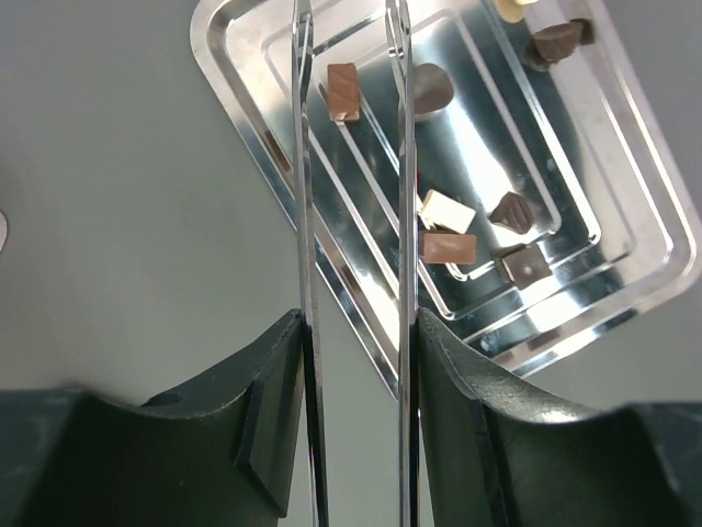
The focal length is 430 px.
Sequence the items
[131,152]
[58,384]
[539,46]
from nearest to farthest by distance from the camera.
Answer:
[539,46] < [131,152] < [58,384]

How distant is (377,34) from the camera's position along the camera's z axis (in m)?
0.299

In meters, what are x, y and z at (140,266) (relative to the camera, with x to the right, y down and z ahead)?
(-0.164, 0.001, 0.324)

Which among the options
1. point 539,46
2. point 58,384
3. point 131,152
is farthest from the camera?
point 58,384

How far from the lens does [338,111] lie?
0.294 m

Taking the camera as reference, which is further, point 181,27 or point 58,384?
point 58,384

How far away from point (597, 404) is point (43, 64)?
48.9 cm

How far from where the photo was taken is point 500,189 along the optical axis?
31.5 cm

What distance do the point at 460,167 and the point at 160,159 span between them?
0.219 metres

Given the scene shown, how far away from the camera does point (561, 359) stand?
13.15 inches

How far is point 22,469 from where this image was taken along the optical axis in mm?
31

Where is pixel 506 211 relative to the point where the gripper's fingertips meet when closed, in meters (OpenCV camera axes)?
(0.105, -0.057, 0.154)

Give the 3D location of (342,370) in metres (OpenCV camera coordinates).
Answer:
(-0.011, 0.083, 0.336)

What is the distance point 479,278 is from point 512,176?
3.10 inches

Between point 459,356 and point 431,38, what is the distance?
27.0 centimetres

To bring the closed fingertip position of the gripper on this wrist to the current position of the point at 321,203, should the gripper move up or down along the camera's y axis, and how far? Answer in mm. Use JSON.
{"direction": "up", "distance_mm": 64}

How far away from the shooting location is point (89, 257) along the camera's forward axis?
12.72 inches

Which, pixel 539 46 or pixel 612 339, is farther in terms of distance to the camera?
pixel 612 339

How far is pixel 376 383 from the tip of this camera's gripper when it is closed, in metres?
0.203

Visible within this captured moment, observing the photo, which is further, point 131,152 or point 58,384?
point 58,384

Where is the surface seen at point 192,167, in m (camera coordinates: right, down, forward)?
(-0.120, -0.071, 0.313)

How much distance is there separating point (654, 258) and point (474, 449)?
12.91 inches

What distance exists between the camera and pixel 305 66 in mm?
301

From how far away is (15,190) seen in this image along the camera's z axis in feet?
1.036

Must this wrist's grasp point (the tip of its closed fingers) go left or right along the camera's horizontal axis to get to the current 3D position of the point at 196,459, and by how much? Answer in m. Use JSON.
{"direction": "left", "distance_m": 0.021}

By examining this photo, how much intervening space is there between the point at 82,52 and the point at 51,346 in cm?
22.3

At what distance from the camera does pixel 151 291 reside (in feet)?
1.072
